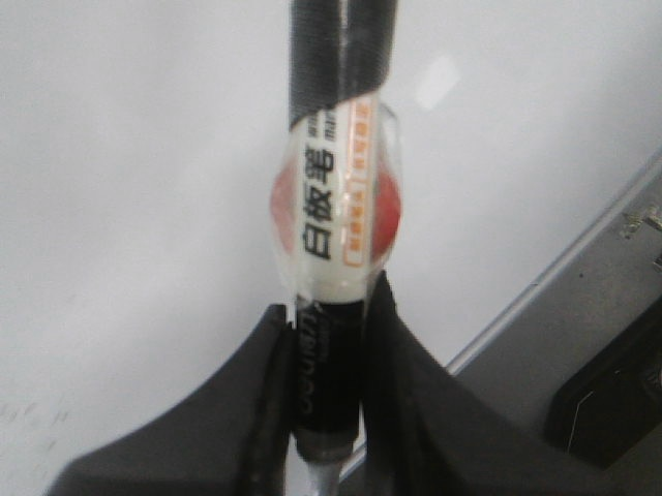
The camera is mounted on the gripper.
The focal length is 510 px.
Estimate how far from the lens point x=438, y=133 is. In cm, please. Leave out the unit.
27.3
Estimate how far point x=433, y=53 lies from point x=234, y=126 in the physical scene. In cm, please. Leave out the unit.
10.3
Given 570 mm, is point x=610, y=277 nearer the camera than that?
nope
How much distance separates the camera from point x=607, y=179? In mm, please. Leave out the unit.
353
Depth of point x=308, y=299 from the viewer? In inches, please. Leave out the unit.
4.0
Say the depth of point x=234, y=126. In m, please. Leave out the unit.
0.228
